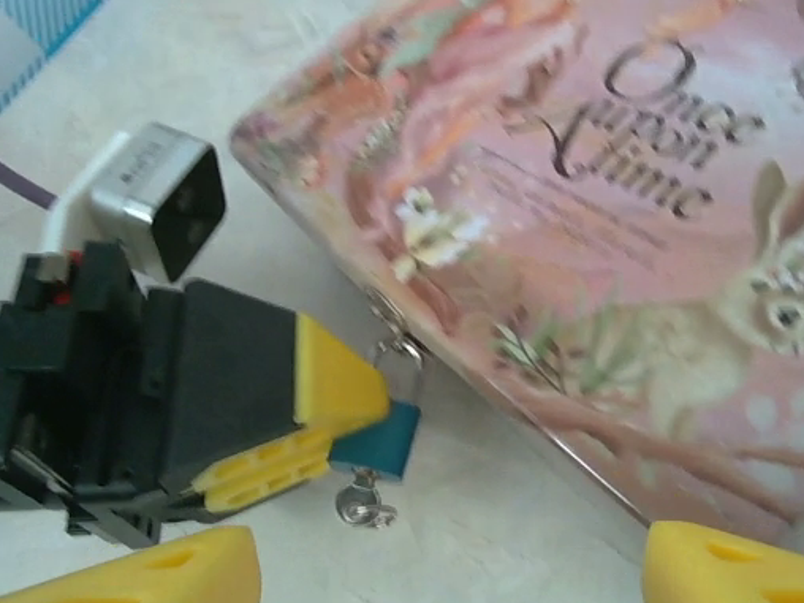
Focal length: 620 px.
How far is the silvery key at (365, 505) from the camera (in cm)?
26.1
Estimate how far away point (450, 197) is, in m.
0.20
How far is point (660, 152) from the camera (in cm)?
17.8
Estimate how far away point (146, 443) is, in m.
0.17
